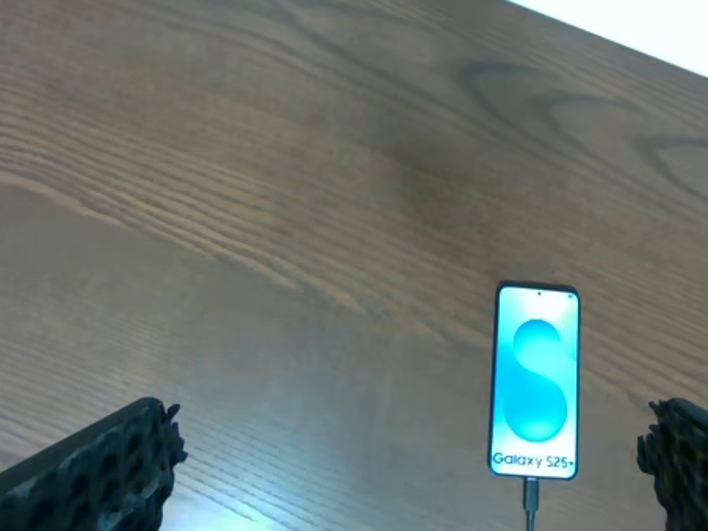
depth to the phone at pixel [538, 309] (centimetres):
45
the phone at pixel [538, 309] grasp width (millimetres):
75
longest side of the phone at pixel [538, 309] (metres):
0.16
